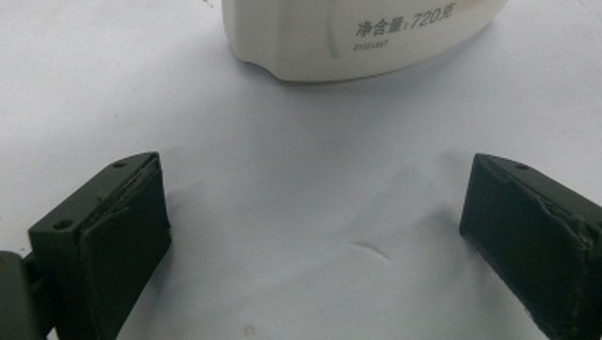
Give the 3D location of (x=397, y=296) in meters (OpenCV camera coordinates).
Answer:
(0.025, 0.033, 0.096)

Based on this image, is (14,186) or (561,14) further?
(561,14)

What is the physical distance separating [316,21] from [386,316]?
3.05 inches

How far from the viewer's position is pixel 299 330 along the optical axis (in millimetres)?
92

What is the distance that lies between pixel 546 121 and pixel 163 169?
121 millimetres

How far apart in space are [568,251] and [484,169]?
0.084ft

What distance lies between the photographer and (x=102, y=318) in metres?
0.063

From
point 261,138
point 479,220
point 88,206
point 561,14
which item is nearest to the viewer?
point 88,206

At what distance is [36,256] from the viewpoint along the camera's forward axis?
0.059m

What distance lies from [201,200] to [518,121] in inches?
4.04

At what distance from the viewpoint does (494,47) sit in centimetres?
13.5

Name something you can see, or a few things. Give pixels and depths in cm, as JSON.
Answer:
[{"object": "white bottle", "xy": [357, 26], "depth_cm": 9.9}]

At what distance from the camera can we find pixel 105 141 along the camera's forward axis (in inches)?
4.39

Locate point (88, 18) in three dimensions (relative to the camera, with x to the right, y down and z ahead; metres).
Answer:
(-0.077, -0.055, 0.133)

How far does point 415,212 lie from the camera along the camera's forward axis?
0.106m

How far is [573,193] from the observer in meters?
0.073

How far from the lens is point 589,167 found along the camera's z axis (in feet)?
0.379

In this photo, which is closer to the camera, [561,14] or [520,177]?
[520,177]
